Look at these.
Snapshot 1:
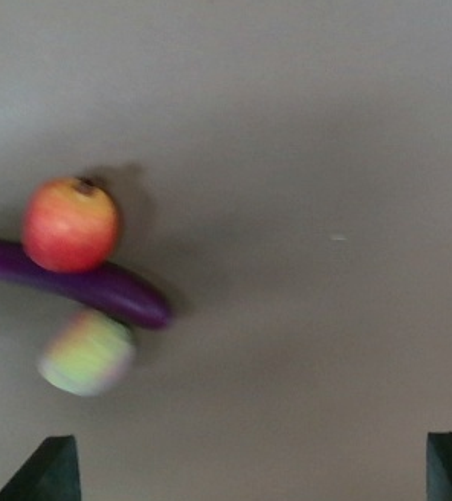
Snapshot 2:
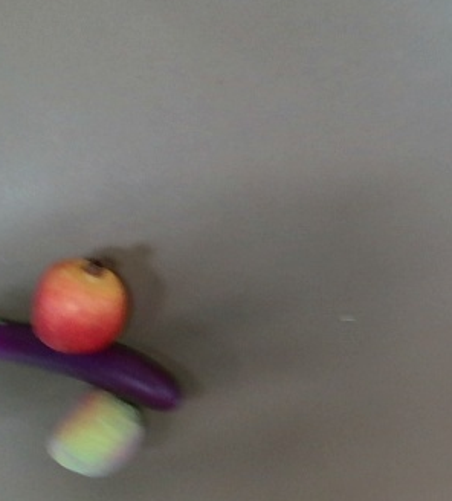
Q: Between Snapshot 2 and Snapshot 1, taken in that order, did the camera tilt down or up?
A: down
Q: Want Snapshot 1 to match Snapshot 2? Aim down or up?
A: up
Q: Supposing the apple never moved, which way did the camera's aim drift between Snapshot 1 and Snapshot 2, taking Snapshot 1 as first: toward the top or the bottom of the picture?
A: the top
